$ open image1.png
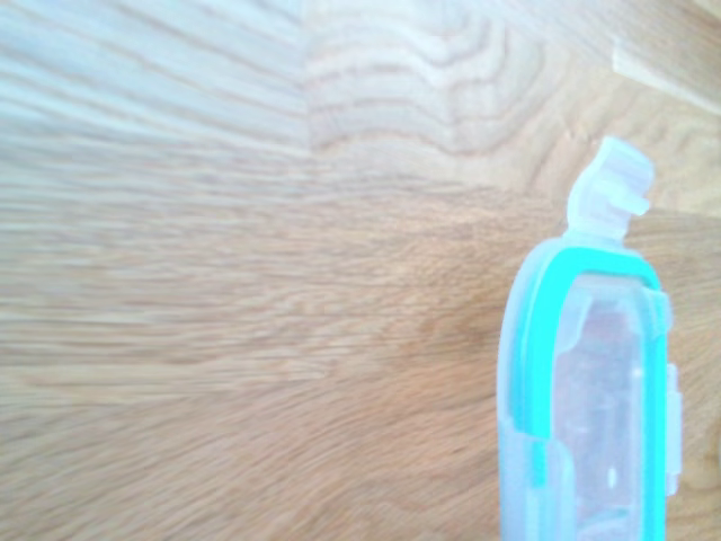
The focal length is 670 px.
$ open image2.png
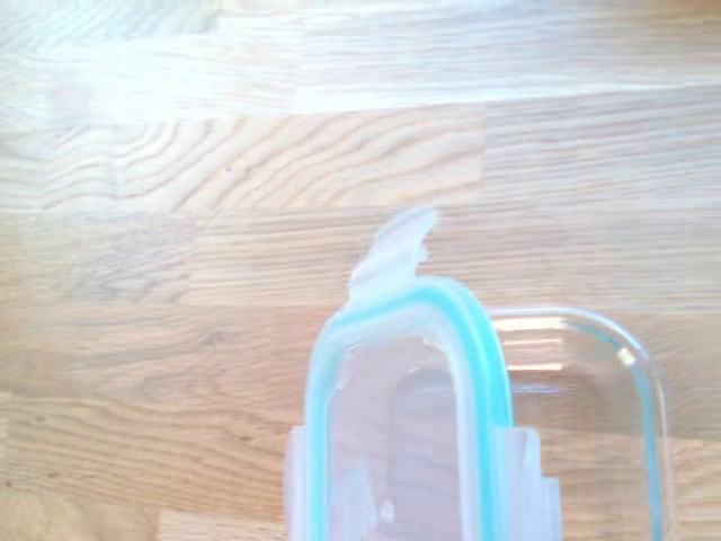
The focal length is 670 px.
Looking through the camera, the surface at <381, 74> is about 34.6 centimetres away.
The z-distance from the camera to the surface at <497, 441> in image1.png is 19.8 centimetres.
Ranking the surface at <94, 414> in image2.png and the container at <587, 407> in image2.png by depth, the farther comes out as the surface at <94, 414> in image2.png.
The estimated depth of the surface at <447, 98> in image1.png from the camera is 19.3 centimetres.
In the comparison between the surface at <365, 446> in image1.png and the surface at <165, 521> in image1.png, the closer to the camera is the surface at <165, 521> in image1.png.
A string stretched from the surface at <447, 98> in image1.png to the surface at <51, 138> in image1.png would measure 11.0 centimetres.
